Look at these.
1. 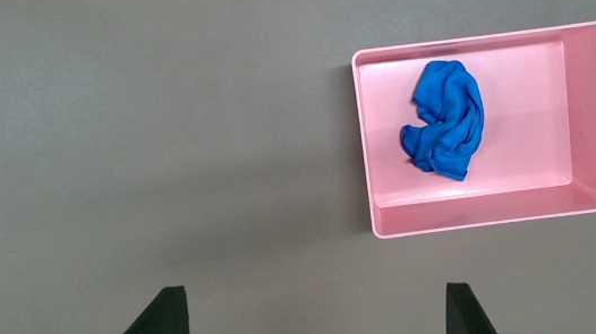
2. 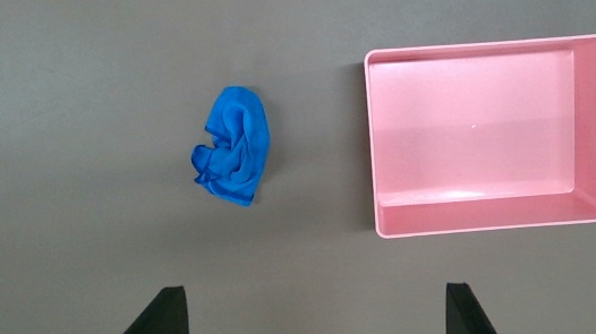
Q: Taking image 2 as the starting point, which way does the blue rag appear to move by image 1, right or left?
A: right
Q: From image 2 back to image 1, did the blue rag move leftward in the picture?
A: no
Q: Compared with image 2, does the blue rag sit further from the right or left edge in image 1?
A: left
